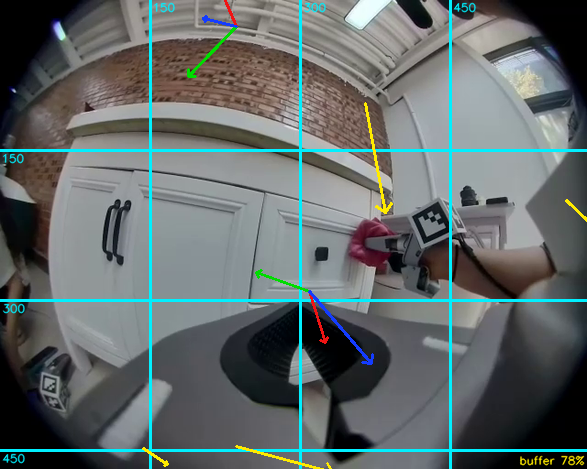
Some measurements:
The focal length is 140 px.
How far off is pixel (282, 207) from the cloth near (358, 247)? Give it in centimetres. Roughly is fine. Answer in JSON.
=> {"value_cm": 21}
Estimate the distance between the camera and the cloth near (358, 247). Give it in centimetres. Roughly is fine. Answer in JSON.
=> {"value_cm": 32}
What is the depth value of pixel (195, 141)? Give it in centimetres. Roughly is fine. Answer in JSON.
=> {"value_cm": 22}
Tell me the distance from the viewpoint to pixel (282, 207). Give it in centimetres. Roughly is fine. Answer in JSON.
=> {"value_cm": 28}
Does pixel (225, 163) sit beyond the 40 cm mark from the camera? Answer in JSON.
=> {"value": false}
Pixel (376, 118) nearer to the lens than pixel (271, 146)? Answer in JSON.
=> {"value": false}
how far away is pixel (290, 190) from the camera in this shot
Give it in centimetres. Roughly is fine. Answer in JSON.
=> {"value_cm": 29}
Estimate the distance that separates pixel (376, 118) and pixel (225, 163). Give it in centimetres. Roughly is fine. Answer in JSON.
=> {"value_cm": 174}
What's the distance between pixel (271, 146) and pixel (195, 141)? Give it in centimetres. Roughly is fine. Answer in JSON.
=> {"value_cm": 16}
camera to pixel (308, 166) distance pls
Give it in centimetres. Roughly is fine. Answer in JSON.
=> {"value_cm": 30}
